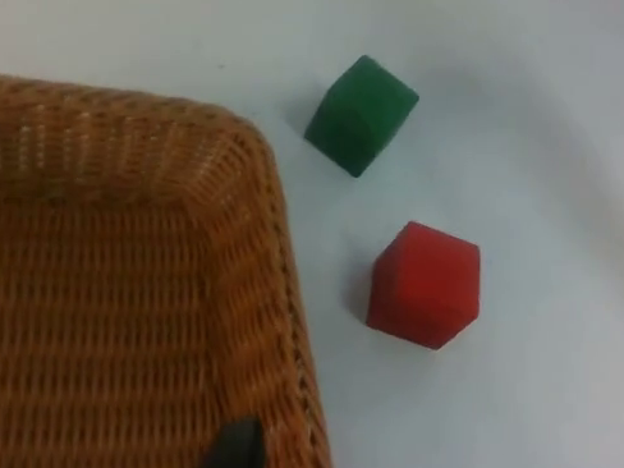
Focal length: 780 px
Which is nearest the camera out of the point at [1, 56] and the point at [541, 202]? point at [1, 56]
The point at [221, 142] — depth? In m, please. 0.433
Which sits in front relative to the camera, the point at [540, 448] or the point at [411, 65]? point at [540, 448]
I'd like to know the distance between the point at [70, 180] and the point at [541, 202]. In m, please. 0.345
